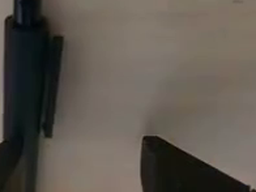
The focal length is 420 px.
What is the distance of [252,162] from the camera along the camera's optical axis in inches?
4.44

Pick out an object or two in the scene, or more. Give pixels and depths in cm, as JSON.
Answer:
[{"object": "black pen", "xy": [22, 90], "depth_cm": 10.2}]

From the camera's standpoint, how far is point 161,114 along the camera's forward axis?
0.108m

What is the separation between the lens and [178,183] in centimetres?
8.8

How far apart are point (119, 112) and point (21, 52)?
30 mm

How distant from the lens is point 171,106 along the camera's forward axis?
0.348ft

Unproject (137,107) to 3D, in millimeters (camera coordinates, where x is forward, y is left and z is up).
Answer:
(108, -2, -3)

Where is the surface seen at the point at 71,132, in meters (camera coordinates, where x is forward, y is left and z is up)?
(0.115, 0.016, -0.010)

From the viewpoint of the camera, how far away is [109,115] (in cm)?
11.0

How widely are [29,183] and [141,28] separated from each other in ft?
0.194

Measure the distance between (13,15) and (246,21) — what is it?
0.163 ft

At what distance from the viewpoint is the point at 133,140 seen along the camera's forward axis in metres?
0.114

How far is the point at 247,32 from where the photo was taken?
9.3 centimetres

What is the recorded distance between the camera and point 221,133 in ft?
0.357
